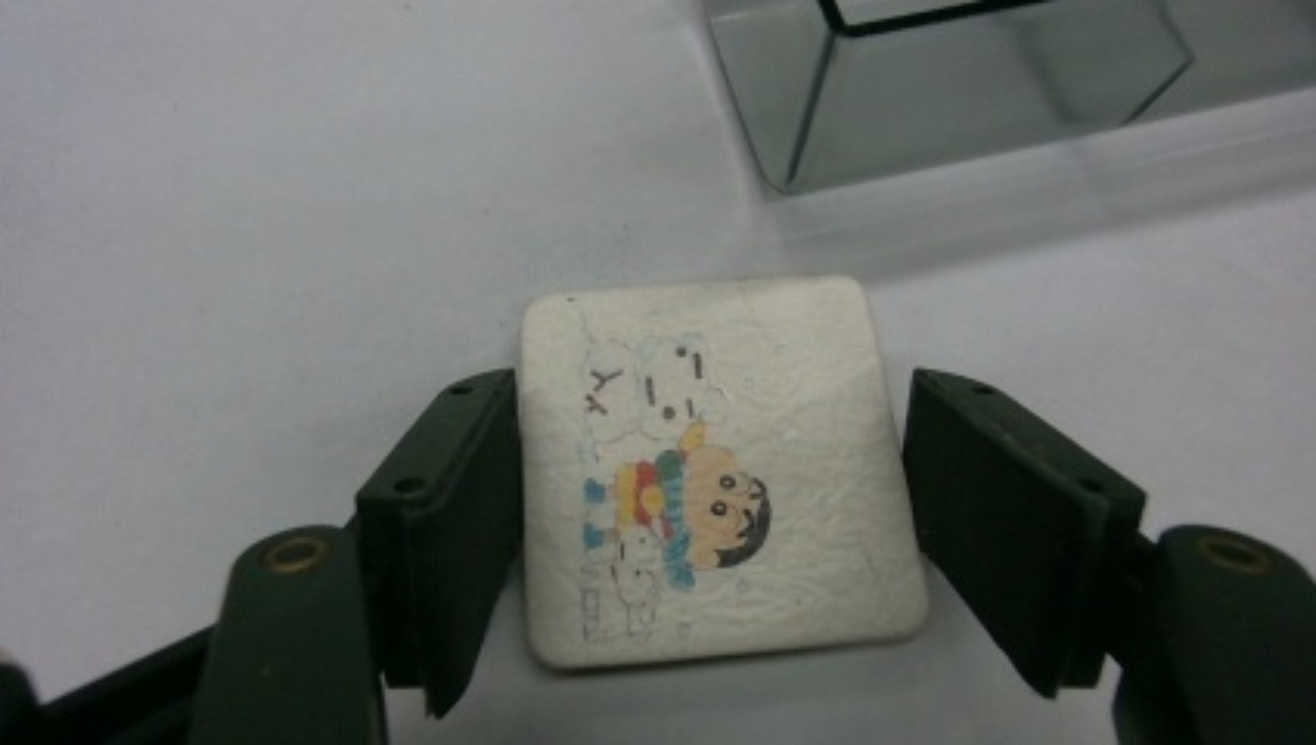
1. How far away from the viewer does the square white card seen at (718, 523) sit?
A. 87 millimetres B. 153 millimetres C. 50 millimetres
A
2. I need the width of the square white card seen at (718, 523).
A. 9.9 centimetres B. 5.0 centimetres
B
